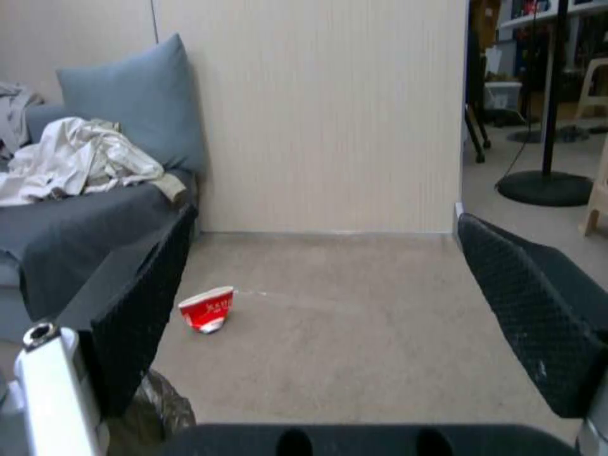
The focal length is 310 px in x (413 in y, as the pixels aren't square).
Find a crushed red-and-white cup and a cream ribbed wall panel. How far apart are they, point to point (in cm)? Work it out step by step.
Crushed red-and-white cup: at (207, 308), depth ~ 92.0 cm
Cream ribbed wall panel: at (329, 114), depth ~ 127.0 cm
Offset across the image ~ 65.6 cm
Depth offset = 127.0 - 92.0 = 35.0 cm
Distance = sqrt(offset across the image**2 + depth offset**2) = sqrt(65.6**2 + 35.0**2) = 74.4 cm
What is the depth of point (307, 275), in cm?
112.7
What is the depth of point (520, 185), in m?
1.53
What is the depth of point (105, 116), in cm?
134.2
